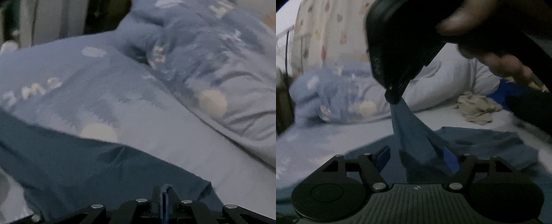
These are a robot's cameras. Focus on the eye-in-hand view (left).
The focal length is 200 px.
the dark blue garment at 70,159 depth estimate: 14.1 in
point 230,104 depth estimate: 19.0 in
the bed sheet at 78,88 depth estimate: 21.0 in
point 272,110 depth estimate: 17.3 in
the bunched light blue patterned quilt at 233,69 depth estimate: 20.1 in
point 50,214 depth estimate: 10.4 in
